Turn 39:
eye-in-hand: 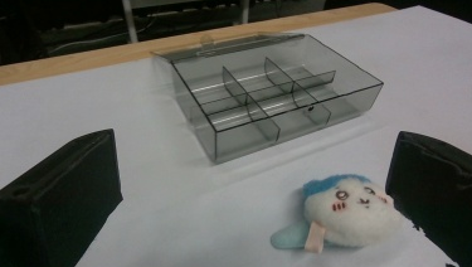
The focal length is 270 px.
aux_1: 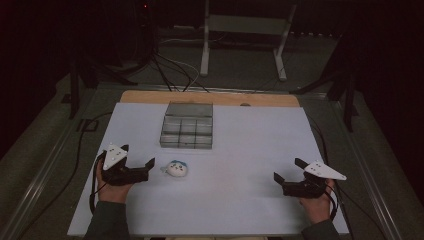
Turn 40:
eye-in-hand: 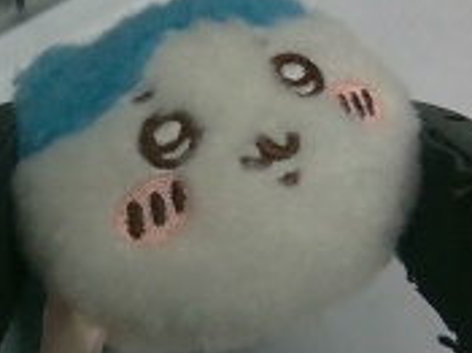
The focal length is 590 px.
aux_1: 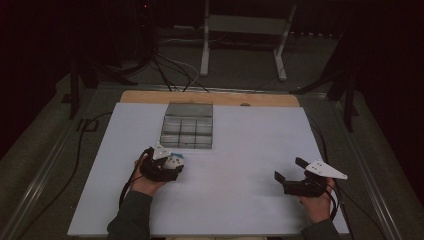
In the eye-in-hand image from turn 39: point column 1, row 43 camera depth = 111.1 centimeters
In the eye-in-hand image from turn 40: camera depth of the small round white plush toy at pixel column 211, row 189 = 6.5 centimeters
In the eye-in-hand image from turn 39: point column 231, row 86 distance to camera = 31.4 centimeters
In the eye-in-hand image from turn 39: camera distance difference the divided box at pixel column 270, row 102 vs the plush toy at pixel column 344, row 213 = 12.3 centimeters
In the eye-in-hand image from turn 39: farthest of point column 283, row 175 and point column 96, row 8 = point column 96, row 8
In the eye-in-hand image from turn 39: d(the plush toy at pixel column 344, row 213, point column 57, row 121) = 28.2 centimeters
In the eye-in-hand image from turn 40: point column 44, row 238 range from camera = 6.9 centimeters
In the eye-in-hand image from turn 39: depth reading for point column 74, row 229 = 6.4 centimeters
